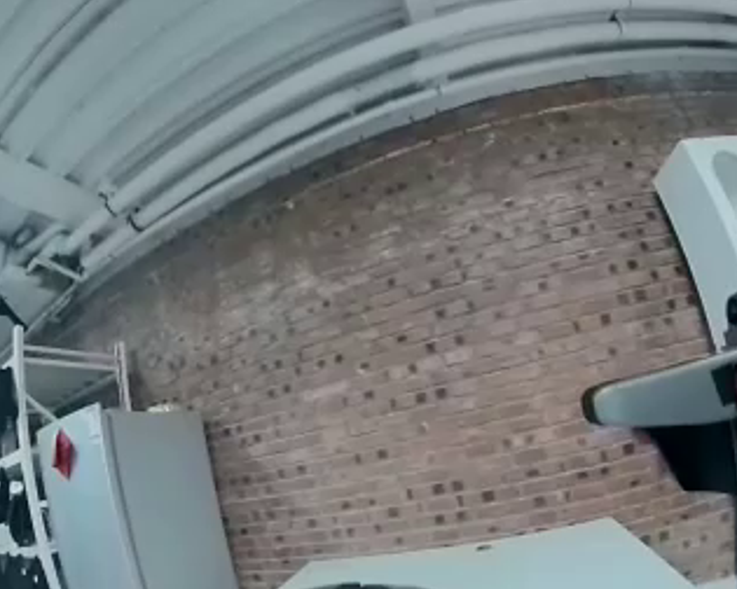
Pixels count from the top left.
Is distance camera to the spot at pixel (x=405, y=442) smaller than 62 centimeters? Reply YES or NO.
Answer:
NO.
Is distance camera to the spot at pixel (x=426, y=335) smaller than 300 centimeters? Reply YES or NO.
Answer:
YES.
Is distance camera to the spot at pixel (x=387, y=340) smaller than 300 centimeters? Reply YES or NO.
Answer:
YES.
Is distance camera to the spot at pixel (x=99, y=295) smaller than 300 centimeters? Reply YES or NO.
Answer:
YES.
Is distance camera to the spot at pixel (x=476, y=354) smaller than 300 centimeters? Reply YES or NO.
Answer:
YES.
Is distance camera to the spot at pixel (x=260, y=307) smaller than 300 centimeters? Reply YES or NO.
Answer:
YES.
